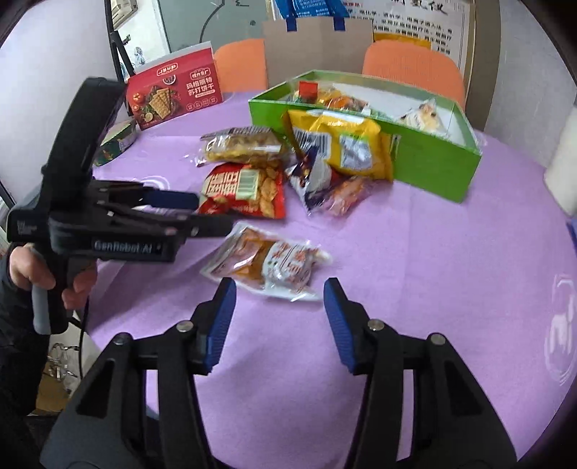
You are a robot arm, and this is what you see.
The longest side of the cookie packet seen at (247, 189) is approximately 7.7 centimeters.
